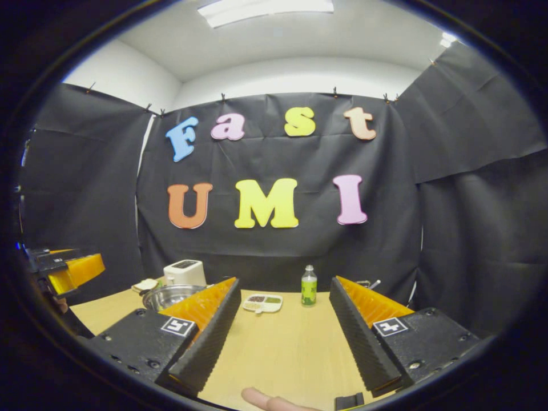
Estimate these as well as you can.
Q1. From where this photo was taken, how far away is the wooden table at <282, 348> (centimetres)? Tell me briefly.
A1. From where the picture was taken, the wooden table at <282, 348> is about 34.8 cm away.

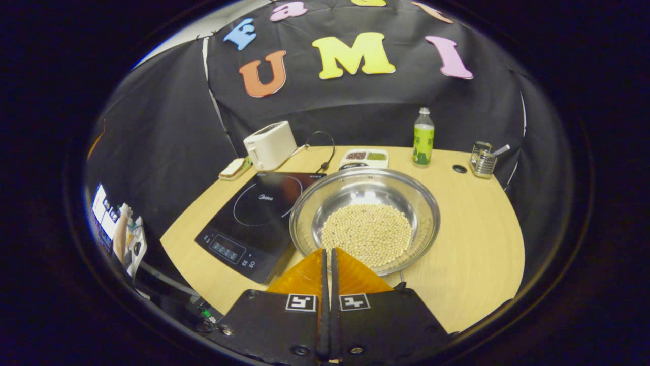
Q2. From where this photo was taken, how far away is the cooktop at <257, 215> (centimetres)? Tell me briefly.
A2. From where the picture was taken, the cooktop at <257, 215> is about 36.1 cm away.

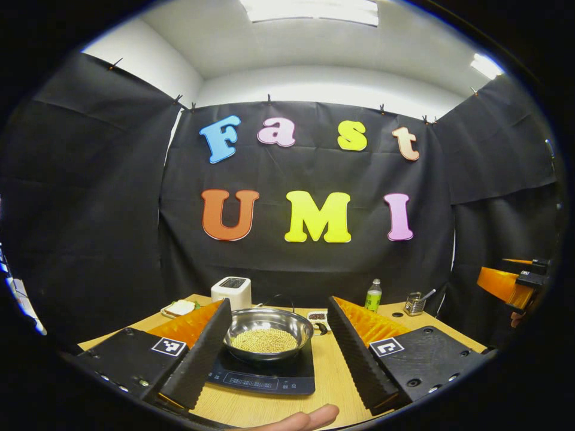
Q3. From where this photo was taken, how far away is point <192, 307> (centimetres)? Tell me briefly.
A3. From where the picture was taken, point <192, 307> is about 57.9 cm away.

